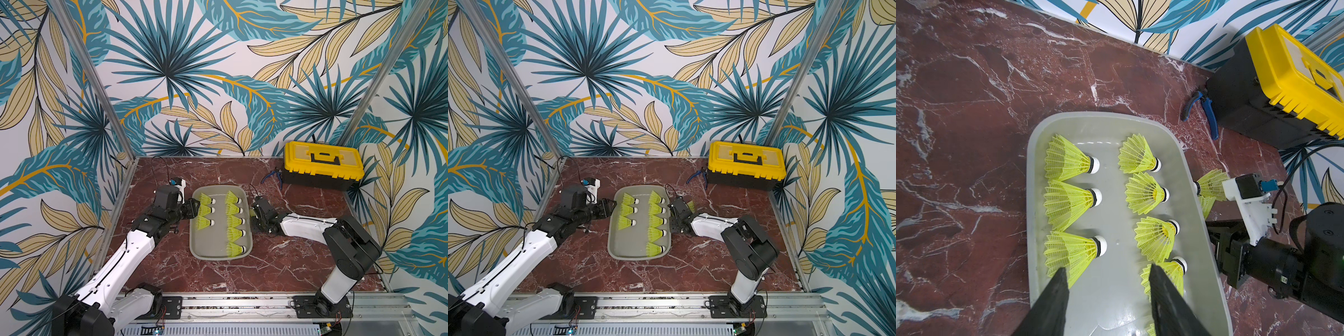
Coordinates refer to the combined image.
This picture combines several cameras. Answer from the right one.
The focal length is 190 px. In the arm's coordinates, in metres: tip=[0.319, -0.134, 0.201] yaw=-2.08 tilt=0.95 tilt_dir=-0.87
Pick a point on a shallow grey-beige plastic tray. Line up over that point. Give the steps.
Shallow grey-beige plastic tray: pixel (1111, 209)
Going straight down, the gripper lands at: (1049, 261)
Error right in the image ≈ 0.092 m
Error up in the image ≈ 0.070 m
Image right, in the arm's axes = (cos(yaw), sin(yaw)) = (cos(-2.08), sin(-2.08)) = (-0.487, -0.873)
Image up, in the arm's axes = (-sin(yaw), cos(yaw)) = (0.873, -0.487)
Move = error right · image right + error up · image up = 0.092 · (-0.487, -0.873) + 0.070 · (0.873, -0.487) = (0.016, -0.114) m
New position = tip + move = (0.319, -0.134) + (0.016, -0.114) = (0.335, -0.248) m
Distance to move = √(0.016² + (-0.114)²) = 0.115 m
Lined up before moving (within 0.02 m)? 0.115 ≥ 0.02, so no
